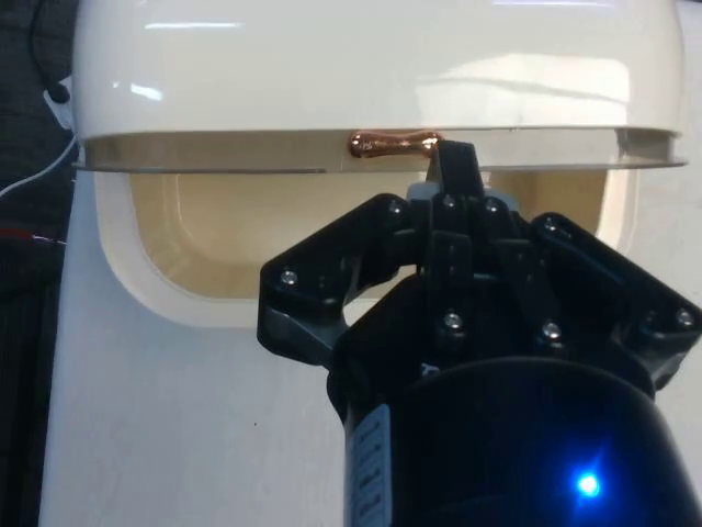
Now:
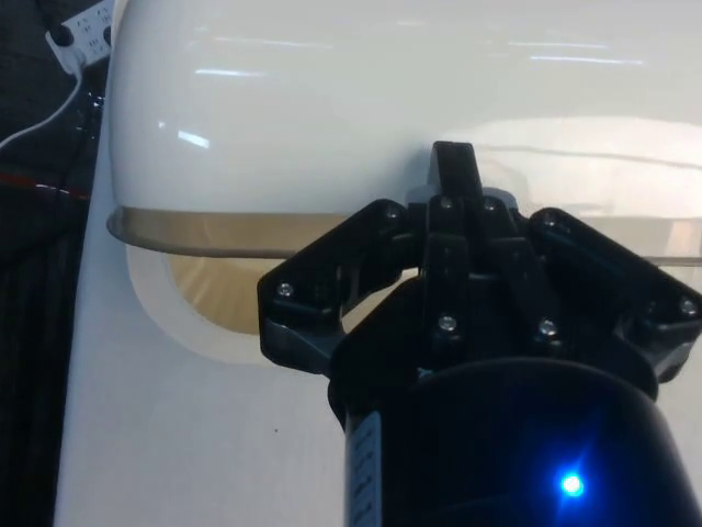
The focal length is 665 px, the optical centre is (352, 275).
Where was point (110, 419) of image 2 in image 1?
[95, 421]
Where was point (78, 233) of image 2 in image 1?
hidden
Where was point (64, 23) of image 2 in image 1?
[61, 82]
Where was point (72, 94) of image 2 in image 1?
[68, 148]
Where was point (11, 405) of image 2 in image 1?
[6, 456]
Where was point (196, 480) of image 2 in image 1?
[181, 481]
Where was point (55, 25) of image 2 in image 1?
[52, 84]
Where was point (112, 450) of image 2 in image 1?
[98, 453]
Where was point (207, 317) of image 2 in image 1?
[181, 286]
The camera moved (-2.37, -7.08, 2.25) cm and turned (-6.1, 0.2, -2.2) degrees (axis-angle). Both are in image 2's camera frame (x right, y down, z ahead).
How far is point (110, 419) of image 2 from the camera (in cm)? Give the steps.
Match in image 1: (95, 421)
Lens distortion: small
Without the rotation = (95, 421) rotated by (6.1, -0.2, 2.2) degrees = (93, 339)
Disparity in y = 339 - 419 = -80 px
Pixels from centre = 339 - 275 = 64 px
Depth = (focal length * move down - pixels from centre * move ahead) / disparity = (665 * (-7.08) - 64 * 2.25) / (-80) = (-4708.2 - 144) / (-80) = -4852.2 / (-80) = 60.7 cm
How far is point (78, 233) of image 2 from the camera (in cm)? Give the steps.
Match in image 1: hidden, so can't triangulate
Depth: about 123.4 cm
